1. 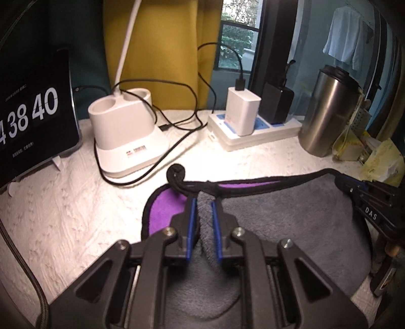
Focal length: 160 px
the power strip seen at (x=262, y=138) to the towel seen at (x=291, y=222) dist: 0.142 m.
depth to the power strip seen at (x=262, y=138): 0.230 m.
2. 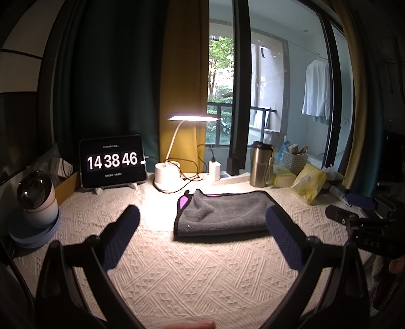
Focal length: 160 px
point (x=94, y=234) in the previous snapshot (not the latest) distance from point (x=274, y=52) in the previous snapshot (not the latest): 0.479 m.
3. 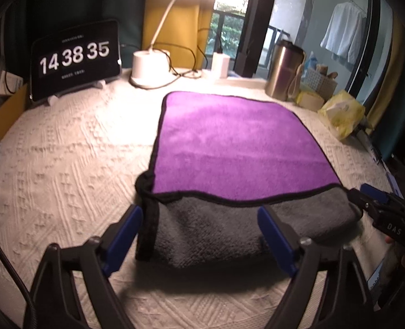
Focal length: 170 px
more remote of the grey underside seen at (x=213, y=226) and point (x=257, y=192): Point (x=257, y=192).
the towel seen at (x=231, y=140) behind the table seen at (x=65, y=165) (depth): 0.071 m.
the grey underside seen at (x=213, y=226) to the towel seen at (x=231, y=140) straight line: 0.136 m.
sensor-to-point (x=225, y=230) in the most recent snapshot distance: 0.117 m.
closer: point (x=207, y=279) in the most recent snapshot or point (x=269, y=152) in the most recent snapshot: Point (x=207, y=279) in the most recent snapshot.
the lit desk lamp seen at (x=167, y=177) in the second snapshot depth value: 0.520 m.
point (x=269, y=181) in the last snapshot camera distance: 0.184 m.
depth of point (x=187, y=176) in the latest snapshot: 0.170 m.
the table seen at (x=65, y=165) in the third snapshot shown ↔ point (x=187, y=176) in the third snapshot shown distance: 0.154 m.
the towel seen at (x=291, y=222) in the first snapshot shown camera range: 0.129 m.
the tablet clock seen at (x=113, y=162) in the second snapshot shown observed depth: 0.477 m.
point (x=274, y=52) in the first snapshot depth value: 0.279 m.
